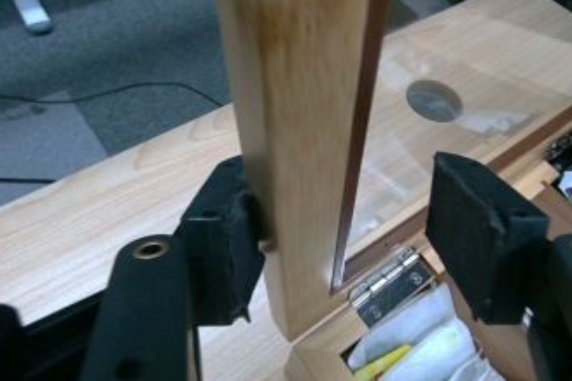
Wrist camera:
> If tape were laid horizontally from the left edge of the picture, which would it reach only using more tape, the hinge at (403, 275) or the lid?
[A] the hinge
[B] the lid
A
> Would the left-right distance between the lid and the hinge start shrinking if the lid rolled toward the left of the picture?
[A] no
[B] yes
A
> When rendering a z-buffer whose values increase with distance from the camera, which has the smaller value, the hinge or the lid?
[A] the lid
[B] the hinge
A
